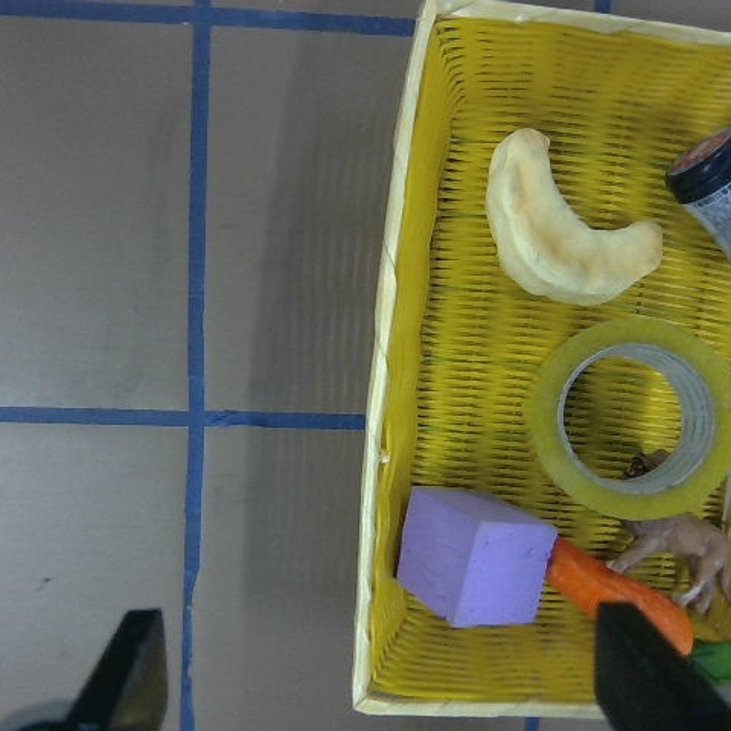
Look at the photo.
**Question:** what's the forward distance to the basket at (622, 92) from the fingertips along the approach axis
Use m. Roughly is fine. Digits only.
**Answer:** 0.27

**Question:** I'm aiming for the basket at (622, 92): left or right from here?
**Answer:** right

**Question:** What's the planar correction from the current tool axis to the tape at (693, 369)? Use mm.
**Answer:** right 186, then up 34

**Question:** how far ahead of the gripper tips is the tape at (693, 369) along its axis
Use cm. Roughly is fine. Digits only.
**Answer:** 23

